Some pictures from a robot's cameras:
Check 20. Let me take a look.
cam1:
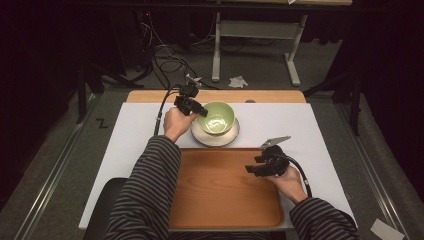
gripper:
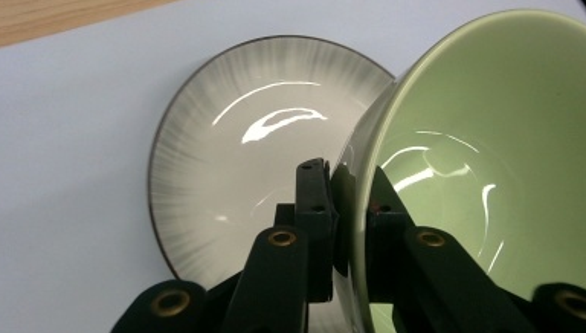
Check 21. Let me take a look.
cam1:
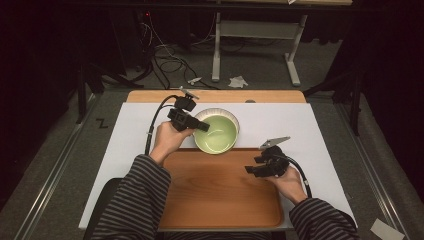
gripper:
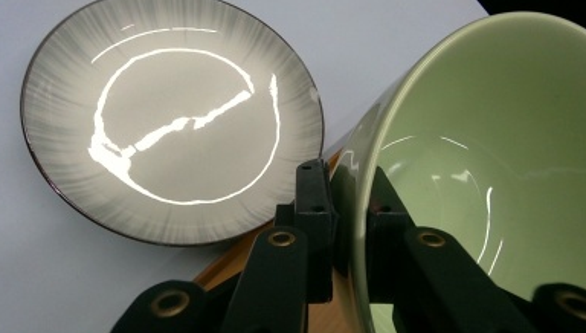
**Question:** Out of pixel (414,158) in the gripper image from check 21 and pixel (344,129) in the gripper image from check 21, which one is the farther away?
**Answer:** Pixel (344,129) in the gripper image from check 21

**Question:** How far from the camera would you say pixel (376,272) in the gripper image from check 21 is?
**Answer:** 8.1 centimeters

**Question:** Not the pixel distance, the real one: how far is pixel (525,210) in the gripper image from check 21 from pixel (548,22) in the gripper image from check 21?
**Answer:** 11.4 centimeters

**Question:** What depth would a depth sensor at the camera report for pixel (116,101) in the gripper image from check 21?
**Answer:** 26.3 centimeters

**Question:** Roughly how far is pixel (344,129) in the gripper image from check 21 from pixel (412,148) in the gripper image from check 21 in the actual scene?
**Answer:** 14.9 centimeters

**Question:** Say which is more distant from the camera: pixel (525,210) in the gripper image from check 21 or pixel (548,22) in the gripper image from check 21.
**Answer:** Pixel (525,210) in the gripper image from check 21

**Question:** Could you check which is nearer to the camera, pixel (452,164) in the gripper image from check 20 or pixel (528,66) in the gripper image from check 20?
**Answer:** Pixel (528,66) in the gripper image from check 20

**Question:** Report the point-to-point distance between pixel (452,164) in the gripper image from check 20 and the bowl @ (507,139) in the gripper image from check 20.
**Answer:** 3.1 centimeters

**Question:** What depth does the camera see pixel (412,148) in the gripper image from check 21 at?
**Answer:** 18.3 centimeters

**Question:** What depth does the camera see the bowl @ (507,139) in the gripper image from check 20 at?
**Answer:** 17.5 centimeters

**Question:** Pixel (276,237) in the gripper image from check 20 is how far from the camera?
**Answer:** 7.6 centimeters

